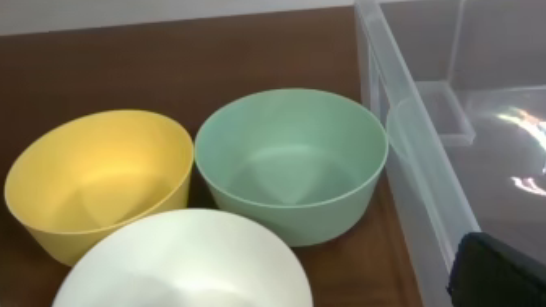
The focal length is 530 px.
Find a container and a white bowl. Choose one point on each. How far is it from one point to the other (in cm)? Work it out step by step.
Container: at (101, 172), depth ≈ 38.9 cm
White bowl: at (184, 296), depth ≈ 28.4 cm
Offset across the image ≈ 8.1 cm
Depth offset = 38.9 − 28.4 = 10.5 cm
Distance = √(offset across the image² + depth offset²) = √(8.1² + 10.5²) = 13.3 cm
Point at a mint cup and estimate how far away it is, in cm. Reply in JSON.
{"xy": [293, 143], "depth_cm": 38.7}
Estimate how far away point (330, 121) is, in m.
0.367
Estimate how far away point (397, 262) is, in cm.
29.5
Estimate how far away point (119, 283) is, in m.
0.274
